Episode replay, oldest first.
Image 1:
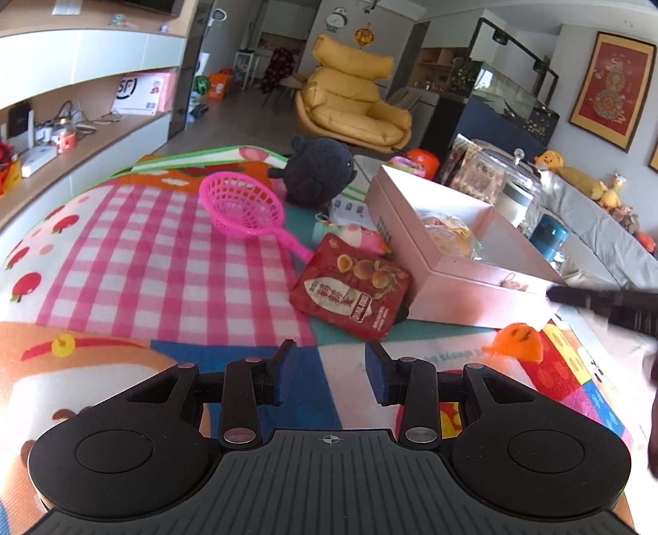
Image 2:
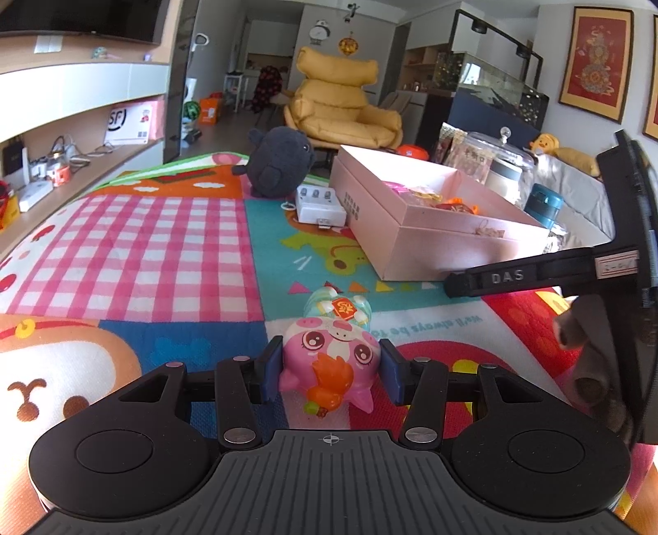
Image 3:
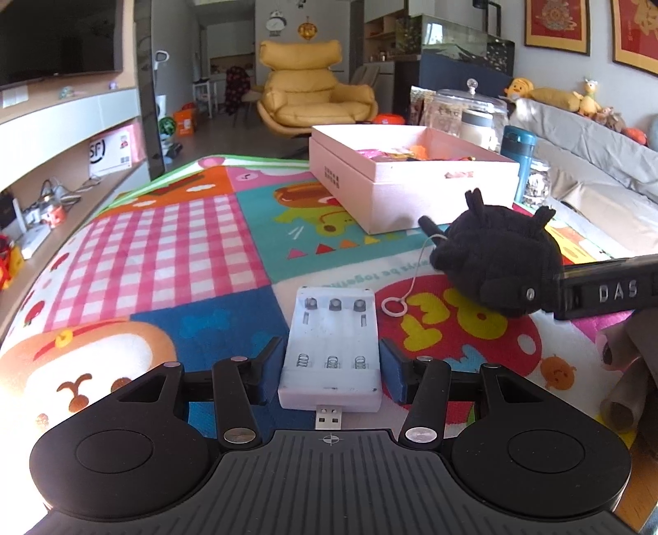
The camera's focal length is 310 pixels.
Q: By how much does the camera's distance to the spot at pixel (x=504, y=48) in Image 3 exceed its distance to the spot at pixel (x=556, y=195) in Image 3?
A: approximately 67.5 centimeters
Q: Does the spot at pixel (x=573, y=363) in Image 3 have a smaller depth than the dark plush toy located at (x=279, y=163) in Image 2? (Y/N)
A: Y
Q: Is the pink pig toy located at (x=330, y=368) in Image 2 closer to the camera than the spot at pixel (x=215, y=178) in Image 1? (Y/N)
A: Y
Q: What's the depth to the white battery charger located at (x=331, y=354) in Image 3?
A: approximately 13.6 centimeters
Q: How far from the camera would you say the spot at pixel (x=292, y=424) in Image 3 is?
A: approximately 12.6 centimeters
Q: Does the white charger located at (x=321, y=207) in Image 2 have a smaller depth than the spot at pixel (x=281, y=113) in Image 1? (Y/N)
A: Y
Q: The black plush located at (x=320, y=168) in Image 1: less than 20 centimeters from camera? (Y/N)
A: N
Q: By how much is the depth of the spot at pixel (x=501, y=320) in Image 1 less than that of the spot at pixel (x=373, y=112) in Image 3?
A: 148.7 centimeters
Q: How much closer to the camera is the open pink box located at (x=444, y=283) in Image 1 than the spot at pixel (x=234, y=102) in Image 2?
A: 401.7 centimeters
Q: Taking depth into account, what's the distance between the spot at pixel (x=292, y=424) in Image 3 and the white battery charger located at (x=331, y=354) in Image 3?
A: approximately 3.7 centimeters
